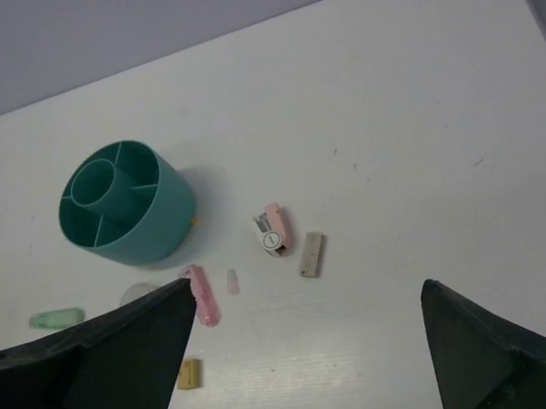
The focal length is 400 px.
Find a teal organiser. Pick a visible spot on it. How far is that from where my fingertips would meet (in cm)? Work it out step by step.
Where the fingertips would meet: pixel (306, 290), depth ≈ 14.9 cm
Teal organiser: pixel (127, 209), depth ≈ 47.8 cm
Forward = object depth - fingertip depth = 47.8 - 14.9 = 32.9 cm
Right of the fingertips ≈ -23.0 cm
Down from the fingertips ≈ -5.5 cm
Total distance = √(forward² + right² + down²) = √(32.9² + (-23.0)² + (-5.5)²) = 40.5 cm
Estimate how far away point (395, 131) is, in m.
0.510
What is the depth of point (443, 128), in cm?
49.2
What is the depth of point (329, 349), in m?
0.433
